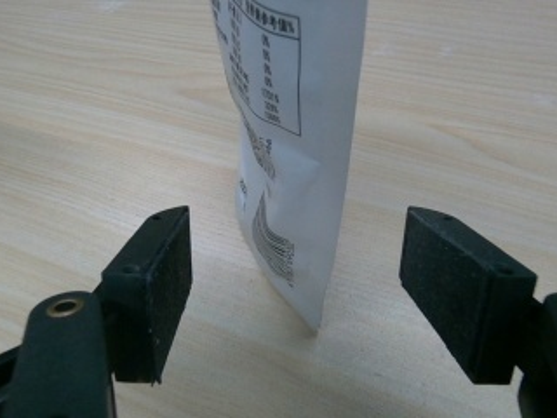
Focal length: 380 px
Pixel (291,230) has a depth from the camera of 11.1 centimeters.
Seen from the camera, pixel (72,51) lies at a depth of 28.4 centimeters.
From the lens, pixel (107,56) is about 27.7 centimeters away.
